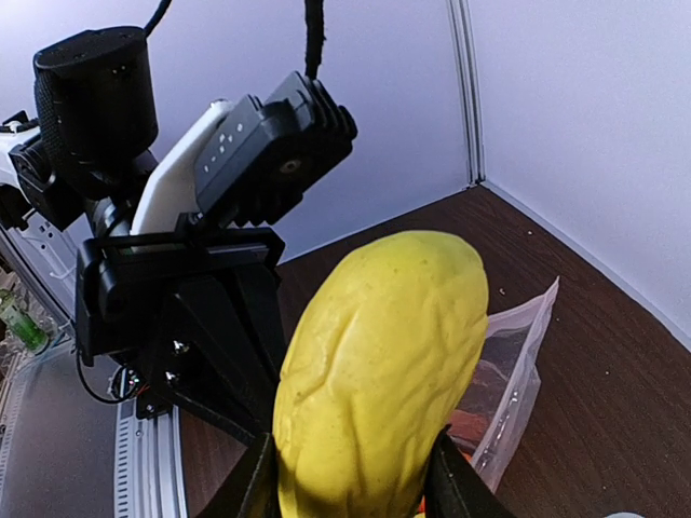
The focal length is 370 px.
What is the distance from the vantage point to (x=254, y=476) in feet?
0.229

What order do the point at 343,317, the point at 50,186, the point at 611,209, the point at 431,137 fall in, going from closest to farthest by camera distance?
the point at 343,317 → the point at 50,186 → the point at 611,209 → the point at 431,137

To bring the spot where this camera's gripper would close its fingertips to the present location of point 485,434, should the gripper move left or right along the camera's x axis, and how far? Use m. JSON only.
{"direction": "right", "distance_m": 0.154}

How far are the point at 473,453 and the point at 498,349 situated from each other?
153 millimetres

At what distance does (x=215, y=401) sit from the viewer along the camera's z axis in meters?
0.137

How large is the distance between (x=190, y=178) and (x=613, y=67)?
0.537 meters

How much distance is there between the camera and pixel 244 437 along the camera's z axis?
0.127m

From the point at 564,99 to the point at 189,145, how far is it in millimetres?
589

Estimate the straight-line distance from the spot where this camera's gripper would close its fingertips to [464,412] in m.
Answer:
0.362

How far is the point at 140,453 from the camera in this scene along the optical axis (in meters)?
0.432

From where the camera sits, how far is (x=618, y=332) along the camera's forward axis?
16.41 inches

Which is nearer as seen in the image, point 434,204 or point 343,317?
point 343,317

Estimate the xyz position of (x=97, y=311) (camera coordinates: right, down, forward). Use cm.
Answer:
(-9.5, 2.1, 11.4)

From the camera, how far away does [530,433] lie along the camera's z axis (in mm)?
358

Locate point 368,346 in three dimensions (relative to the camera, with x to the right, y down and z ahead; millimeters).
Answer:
(3, 17, 68)

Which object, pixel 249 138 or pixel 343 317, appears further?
pixel 249 138

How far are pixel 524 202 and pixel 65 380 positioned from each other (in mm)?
1039

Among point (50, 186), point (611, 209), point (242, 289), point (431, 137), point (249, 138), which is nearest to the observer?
point (249, 138)

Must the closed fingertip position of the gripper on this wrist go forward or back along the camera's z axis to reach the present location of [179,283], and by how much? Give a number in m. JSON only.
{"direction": "forward", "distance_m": 0.029}

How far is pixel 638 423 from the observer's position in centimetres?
31.4

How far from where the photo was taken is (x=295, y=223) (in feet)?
2.416

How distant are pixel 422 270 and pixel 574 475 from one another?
0.403m

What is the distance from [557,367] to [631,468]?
0.169 m

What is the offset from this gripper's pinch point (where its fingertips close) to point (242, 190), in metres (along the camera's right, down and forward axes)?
(-0.034, -0.074, 0.014)

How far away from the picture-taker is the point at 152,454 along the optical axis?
1.407 ft

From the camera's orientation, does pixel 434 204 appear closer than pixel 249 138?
No

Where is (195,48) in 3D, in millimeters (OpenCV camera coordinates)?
(-251, -338, 491)
